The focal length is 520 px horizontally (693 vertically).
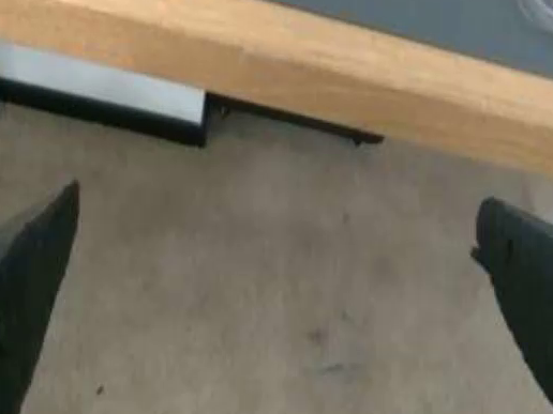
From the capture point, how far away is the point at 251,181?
1259 mm

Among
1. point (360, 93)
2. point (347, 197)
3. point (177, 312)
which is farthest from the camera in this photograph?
point (347, 197)

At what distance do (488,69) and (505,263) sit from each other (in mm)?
125

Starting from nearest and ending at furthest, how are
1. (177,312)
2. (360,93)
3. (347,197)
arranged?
(360,93) < (177,312) < (347,197)

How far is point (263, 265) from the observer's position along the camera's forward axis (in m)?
1.15

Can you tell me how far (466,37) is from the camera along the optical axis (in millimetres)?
236

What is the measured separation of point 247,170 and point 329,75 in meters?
1.08

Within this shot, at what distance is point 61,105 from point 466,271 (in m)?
1.00

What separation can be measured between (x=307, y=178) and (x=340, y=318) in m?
0.30

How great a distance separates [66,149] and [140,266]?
29.3 cm

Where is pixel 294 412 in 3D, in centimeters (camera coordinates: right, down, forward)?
(3.2, 29.9, 101.3)

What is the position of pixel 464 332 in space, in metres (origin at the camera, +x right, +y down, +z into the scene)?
(0.418, 0.211, 1.203)

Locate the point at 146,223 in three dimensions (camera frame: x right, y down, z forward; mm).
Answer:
(-287, 26, 1128)

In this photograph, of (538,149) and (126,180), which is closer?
(538,149)

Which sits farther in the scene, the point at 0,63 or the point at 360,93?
the point at 0,63

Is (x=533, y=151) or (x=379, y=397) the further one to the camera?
(x=379, y=397)

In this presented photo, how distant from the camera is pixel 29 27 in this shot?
173mm

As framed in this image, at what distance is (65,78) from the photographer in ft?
3.83

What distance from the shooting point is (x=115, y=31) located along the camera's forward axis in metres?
0.18

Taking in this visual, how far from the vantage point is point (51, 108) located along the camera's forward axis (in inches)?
46.98

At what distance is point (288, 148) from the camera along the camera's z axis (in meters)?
1.35

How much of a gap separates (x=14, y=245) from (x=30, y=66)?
1.20m

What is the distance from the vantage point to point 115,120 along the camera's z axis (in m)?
1.21
